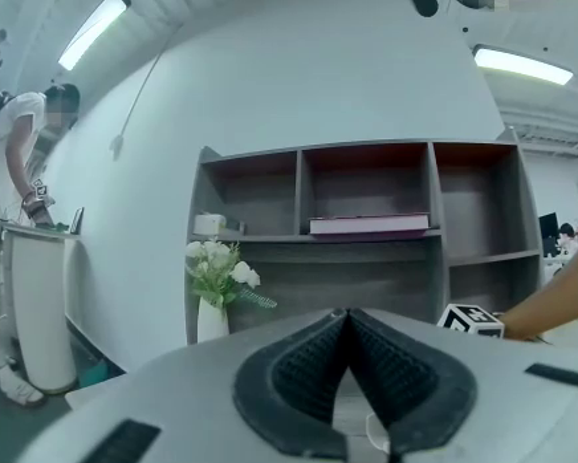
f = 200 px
<question>how far is it the point at 383,52 to the point at 347,170
I need it in inches. Format: JSON</question>
<answer>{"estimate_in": 22.3}</answer>
<question>Compute the depth of the pink book in camera coordinates. I need it in inches. Format: JSON</question>
<answer>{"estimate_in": 14.3}</answer>
